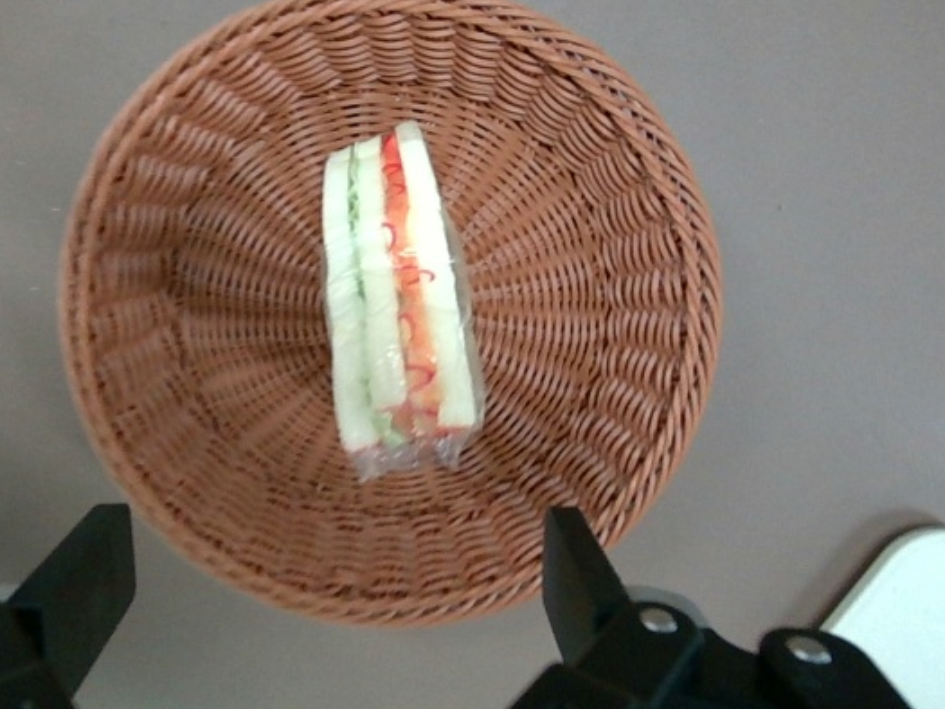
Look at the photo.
In the gripper's forward direction, the gap from the tips to the cream tray near (917, 607) measures 19.3 centimetres.
The axial distance from the jaws to the sandwich near (395, 292) is 10.1 centimetres.
Counting only the direction the gripper points, the reddish-brown wicker basket near (175, 213) is ahead of the jaw tips by 18.9 centimetres.
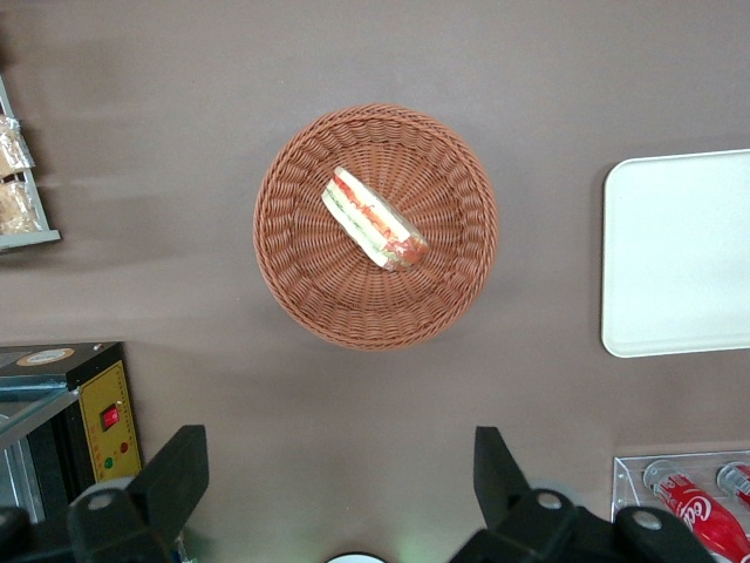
In the gripper's forward direction, the gap from the tips to the sandwich near (375, 219) measures 34.1 centimetres.
The axial distance from the jaws to the basket near (293, 270) is 43.0 centimetres.
